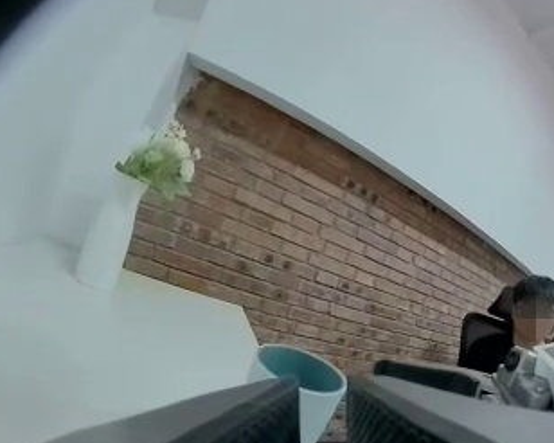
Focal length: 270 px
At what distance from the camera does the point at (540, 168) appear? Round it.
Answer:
About 50 inches
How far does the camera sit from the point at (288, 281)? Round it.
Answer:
About 39 inches
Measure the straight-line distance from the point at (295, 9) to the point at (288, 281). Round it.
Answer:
About 38 inches
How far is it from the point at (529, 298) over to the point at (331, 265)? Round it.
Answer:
About 30 inches
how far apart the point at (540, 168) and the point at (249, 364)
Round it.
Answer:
About 80 inches
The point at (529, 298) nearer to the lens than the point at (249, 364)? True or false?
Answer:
False
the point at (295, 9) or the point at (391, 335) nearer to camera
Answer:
The point at (295, 9)
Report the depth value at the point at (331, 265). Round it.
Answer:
About 41 inches
